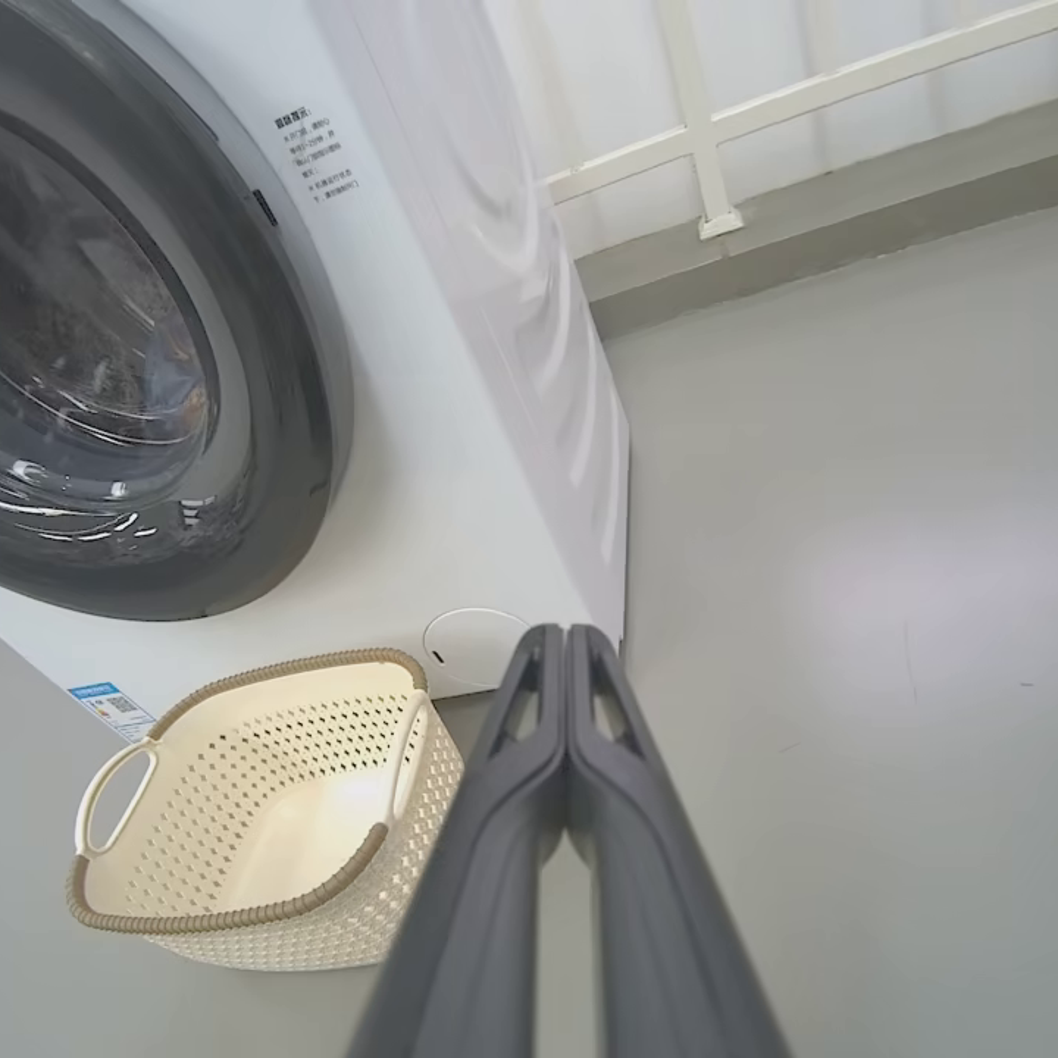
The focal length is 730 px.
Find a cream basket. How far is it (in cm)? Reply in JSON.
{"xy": [257, 864], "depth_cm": 65.0}
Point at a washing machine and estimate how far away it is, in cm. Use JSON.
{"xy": [166, 401], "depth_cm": 61.8}
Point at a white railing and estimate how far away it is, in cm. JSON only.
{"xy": [695, 144], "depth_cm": 118.1}
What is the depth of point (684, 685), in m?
0.624
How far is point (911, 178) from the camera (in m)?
1.143
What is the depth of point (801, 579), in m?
0.668
